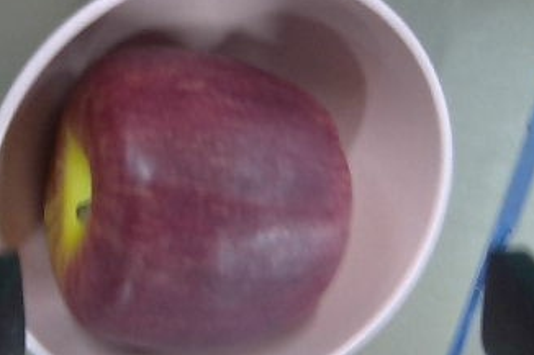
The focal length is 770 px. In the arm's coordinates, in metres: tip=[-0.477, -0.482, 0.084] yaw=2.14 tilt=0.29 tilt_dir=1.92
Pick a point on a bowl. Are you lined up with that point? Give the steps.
Bowl: at (393, 144)
Spot straight below the gripper: (219, 232)
Offset right in the picture ≈ 0.060 m
Offset up in the picture ≈ 0.005 m
Picture right, in the arm's axes = (cos(yaw), sin(yaw)) = (cos(2.14), sin(2.14)) = (-0.539, 0.842)
Picture up, in the arm's axes = (-sin(yaw), cos(yaw)) = (-0.842, -0.539)
Move = offset right × picture right + offset up × picture up = 0.060 × (-0.539, 0.842) + 0.005 × (-0.842, -0.539) = (-0.037, 0.048) m
Target = tip + move = (-0.477, -0.482) + (-0.037, 0.048) = (-0.514, -0.434) m
Length of the move = √((-0.037)² + 0.048²) = 0.061 m
Lined up (within 0.02 m)? 0.061 ≥ 0.02, so no
